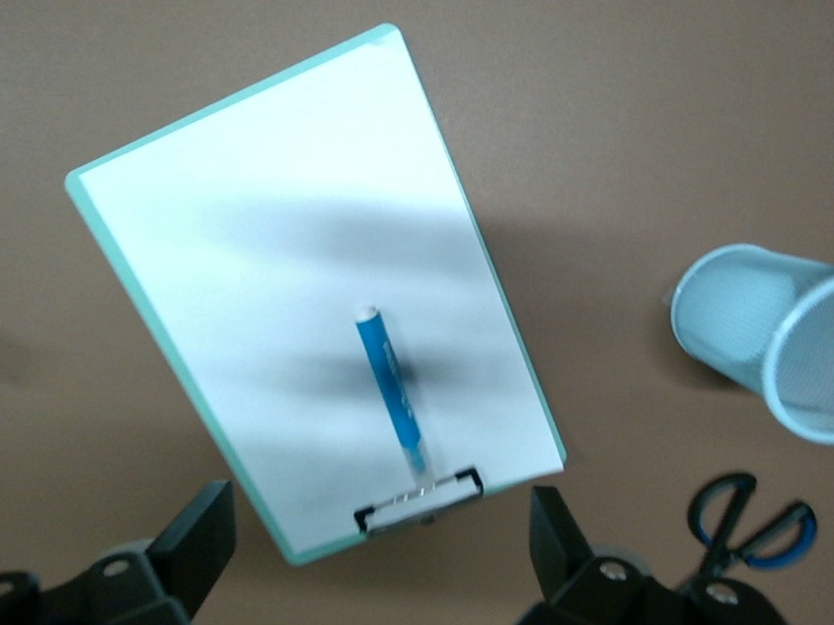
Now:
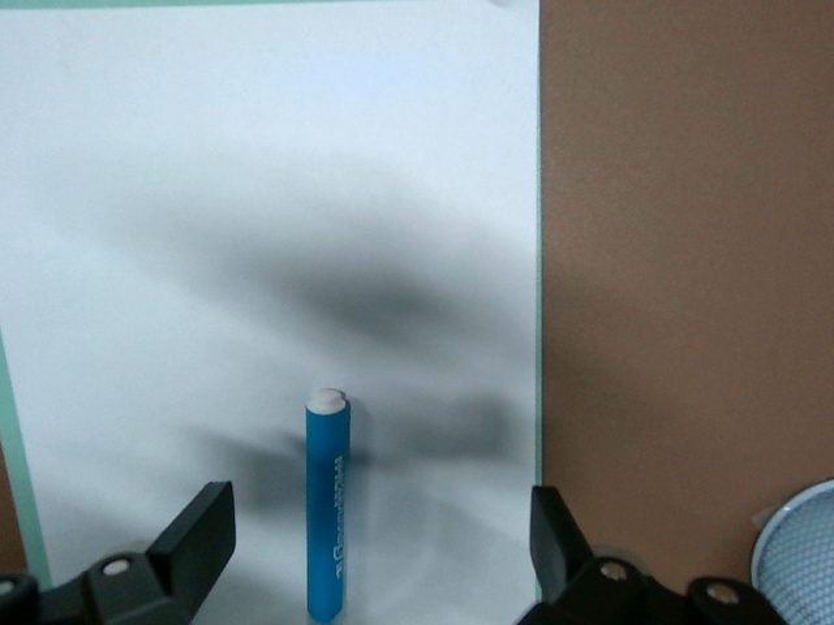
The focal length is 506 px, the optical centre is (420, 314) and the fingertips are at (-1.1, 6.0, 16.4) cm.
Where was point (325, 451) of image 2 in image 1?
[375, 342]
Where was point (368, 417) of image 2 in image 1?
[393, 316]
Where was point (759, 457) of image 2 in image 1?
[650, 260]
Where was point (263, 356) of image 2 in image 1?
[319, 295]
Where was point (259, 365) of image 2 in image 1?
[319, 302]
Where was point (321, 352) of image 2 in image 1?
[352, 286]
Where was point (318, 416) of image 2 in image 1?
[363, 323]
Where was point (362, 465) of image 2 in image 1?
[401, 344]
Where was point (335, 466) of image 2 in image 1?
[384, 349]
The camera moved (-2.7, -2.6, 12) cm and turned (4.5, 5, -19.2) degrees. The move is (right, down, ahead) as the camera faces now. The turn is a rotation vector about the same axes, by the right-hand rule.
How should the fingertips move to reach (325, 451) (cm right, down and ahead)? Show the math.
Match in image 1: (375, 342)
Lens distortion: small
Corrected for the turn = (375, 342) rotated by (-4.5, -5, 19.2) degrees = (317, 358)
Shift in y = 358 − 451 = -93 px
Pixels from centre = 358 − 314 = 44 px
Depth = (focal length × move down − pixels from centre × move ahead) ÷ shift = (506 × (-2.6) − 44 × 12) ÷ (-93) = (-1315.6 − 528) ÷ (-93) = -1843.6 ÷ (-93) = 19.8 cm
Right of the camera = (x − centre x) × depth ÷ focal length = (325 − 420) × 19.8 ÷ 506 = -3.7 cm
Down from the camera = (y − centre y) × depth ÷ focal length = (451 − 314) × 19.8 ÷ 506 = 5.4 cm
From the fingertips = (right, down, depth) − fingertips = (-3.7, 5.4, 19.8) − (-1.1, 6.0, 16.4) = (-2.6, -0.6, 3.4) cm
Would the fingertips close on that exact spot? no
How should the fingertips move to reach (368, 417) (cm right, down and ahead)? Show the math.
Match in image 1: (393, 316)
Lens distortion: small
Corrected for the turn = (393, 316) rotated by (-4.5, -5, 19.2) degrees = (343, 339)
Shift in y = 339 − 417 = -78 px
Pixels from centre = 339 − 314 = 25 px
Depth = (focal length × move down − pixels from centre × move ahead) ÷ shift = (506 × (-2.6) − 25 × 12) ÷ (-78) = (-1315.6 − 300) ÷ (-78) = -1615.6 ÷ (-78) = 20.7 cm
Right of the camera = (x − centre x) × depth ÷ focal length = (368 − 420) × 20.7 ÷ 506 = -2.1 cm
Down from the camera = (y − centre y) × depth ÷ focal length = (417 − 314) × 20.7 ÷ 506 = 4.2 cm
From the fingertips = (right, down, depth) − fingertips = (-2.1, 4.2, 20.7) − (-1.1, 6.0, 16.4) = (-1.0, -1.8, 4.3) cm
Would the fingertips close on that exact spot? no
